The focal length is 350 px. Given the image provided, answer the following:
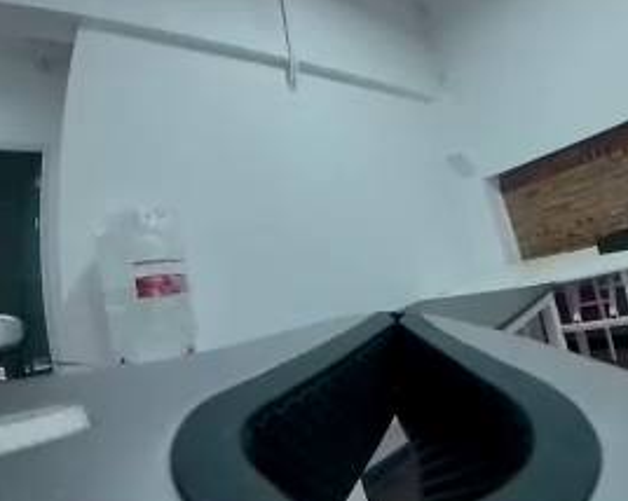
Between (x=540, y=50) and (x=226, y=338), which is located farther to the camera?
(x=540, y=50)

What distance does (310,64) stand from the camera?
5.484 ft

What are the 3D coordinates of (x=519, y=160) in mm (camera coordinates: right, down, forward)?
(1286, -526, 1946)

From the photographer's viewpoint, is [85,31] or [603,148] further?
[603,148]

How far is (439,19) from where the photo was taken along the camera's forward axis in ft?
7.20

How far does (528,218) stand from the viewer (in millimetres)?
2094

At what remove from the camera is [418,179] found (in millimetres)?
2022

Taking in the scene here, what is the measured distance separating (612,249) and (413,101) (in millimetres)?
1519

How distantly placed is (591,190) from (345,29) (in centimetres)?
182.6

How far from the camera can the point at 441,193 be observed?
2.12 meters

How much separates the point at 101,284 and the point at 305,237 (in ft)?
2.71

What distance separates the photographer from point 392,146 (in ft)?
6.42

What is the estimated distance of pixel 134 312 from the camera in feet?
3.08

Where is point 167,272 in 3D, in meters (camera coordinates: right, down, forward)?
(-0.394, 0.070, 0.993)

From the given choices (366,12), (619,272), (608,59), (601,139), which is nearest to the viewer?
(619,272)

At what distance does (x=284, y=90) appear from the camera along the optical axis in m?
1.63

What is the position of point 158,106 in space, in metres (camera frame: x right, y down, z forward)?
(-0.629, -0.521, 1.308)

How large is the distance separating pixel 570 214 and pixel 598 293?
0.88 m

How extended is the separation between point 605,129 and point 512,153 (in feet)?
2.04

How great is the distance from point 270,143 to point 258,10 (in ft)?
2.37

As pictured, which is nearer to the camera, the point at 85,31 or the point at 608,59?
the point at 85,31

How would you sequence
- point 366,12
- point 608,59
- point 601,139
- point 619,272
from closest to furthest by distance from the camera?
point 619,272
point 608,59
point 601,139
point 366,12

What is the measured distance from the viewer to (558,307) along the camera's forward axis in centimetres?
131.1
